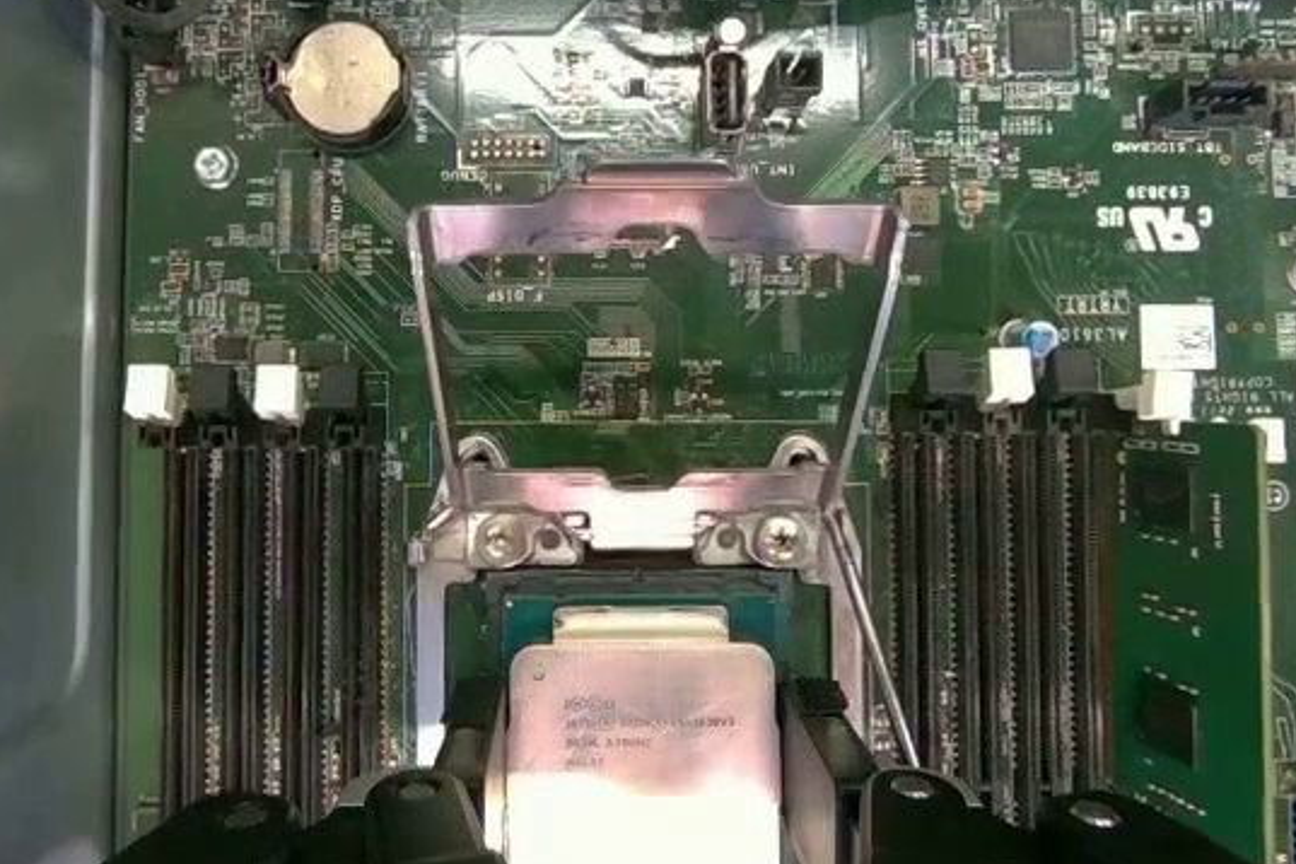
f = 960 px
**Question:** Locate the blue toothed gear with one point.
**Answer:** no blue toothed gear in this image

